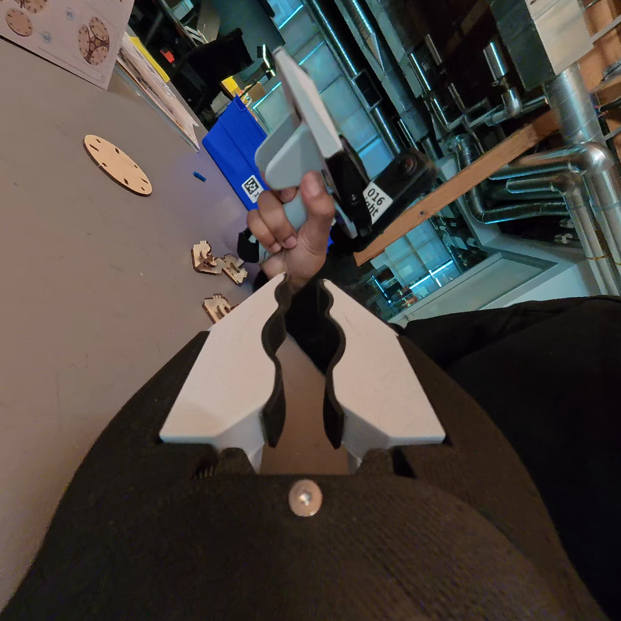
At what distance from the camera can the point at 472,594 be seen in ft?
0.134

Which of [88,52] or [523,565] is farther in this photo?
[88,52]

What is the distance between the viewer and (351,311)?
4.21 inches

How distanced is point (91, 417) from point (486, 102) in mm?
4572

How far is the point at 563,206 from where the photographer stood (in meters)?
2.726

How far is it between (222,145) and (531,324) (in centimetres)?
55.1

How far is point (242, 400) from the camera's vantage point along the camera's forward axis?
0.238 ft

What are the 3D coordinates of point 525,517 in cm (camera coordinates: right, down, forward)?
(3.9, 3.8, 5.2)

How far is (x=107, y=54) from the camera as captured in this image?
0.269m

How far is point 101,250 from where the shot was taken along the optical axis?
16.1 cm

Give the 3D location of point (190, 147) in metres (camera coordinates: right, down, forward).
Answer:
(-0.187, -0.252, 0.429)

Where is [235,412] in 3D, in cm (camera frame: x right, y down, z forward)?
(-1.9, 2.5, 6.9)

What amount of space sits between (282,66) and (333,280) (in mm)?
194

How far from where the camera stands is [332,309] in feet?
0.357

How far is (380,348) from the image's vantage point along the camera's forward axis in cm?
9.0

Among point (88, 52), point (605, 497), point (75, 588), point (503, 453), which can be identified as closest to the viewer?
point (75, 588)

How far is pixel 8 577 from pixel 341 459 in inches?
9.09

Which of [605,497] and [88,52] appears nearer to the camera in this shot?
[605,497]

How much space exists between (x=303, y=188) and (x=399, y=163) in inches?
4.72

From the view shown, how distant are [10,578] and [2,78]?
260 mm

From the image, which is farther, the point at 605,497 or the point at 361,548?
the point at 605,497

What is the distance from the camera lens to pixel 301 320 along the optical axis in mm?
330

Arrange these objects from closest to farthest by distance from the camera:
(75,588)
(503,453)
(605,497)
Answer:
(75,588) < (503,453) < (605,497)
